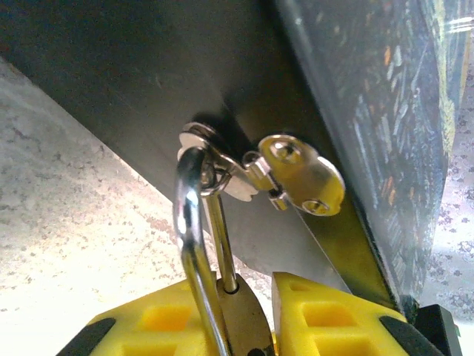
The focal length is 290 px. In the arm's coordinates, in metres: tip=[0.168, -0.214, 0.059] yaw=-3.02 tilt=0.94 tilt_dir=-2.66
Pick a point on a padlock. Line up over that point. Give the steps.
Padlock: pixel (232, 317)
Where the gripper would land: (156, 251)
Error right in the image ≈ -0.015 m (measured in the arm's xy plane; from this camera angle, the point appears right of the landing spot)
Error up in the image ≈ 0.001 m
Image right, in the arm's axes = (cos(yaw), sin(yaw)) = (cos(-3.02), sin(-3.02)) = (-0.993, -0.121)
Image up, in the arm's axes = (-sin(yaw), cos(yaw)) = (0.121, -0.993)
Move = error right × image right + error up × image up = -0.015 × (-0.993, -0.121) + 0.001 × (0.121, -0.993) = (0.015, 0.001) m
Target = tip + move = (0.168, -0.214) + (0.015, 0.001) = (0.183, -0.213) m
Length of the move = √(0.015² + 0.001²) = 0.015 m
Lined up to begin with (within 0.02 m)? 0.015 < 0.02, so yes
